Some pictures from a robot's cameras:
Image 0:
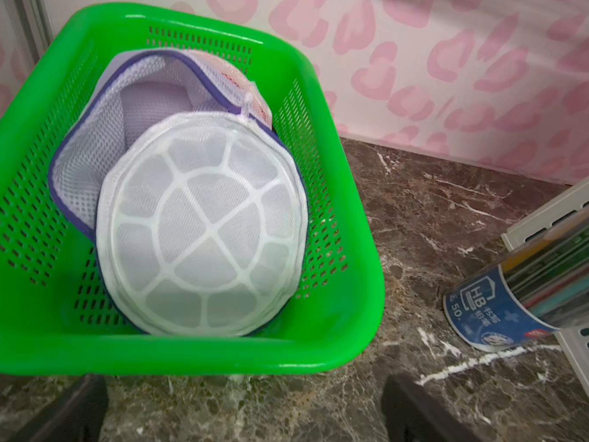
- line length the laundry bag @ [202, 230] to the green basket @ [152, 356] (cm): 10.5
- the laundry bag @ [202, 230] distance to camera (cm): 22.4
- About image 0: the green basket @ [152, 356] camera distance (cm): 13.5
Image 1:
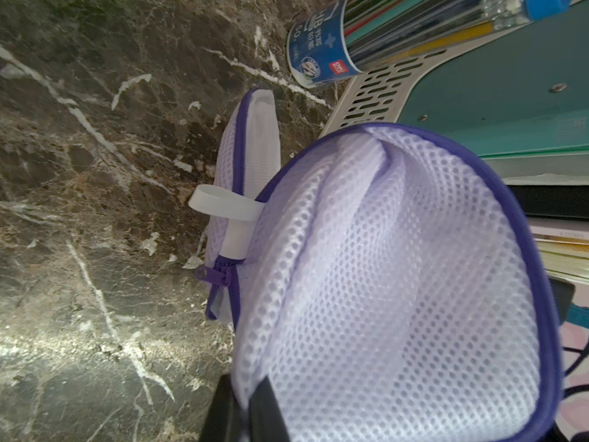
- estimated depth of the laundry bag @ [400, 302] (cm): 11.5
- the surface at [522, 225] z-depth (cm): 11.5
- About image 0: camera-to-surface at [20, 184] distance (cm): 17.4
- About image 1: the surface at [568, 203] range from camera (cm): 28.7
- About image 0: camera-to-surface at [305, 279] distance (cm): 25.9
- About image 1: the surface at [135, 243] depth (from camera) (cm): 22.1
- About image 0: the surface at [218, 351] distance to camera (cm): 14.6
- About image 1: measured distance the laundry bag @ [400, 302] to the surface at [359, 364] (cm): 2.6
